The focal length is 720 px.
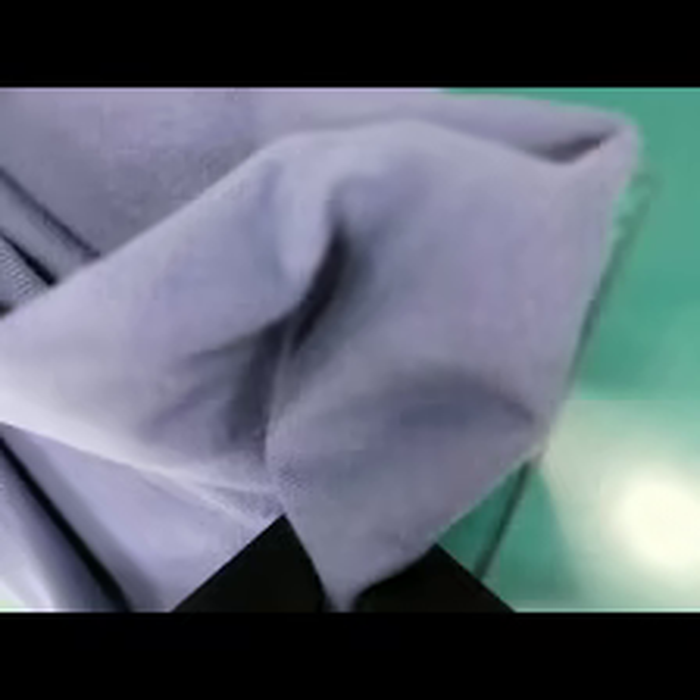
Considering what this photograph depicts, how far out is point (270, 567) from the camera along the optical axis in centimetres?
12.2

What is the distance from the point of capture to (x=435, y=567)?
0.392 ft
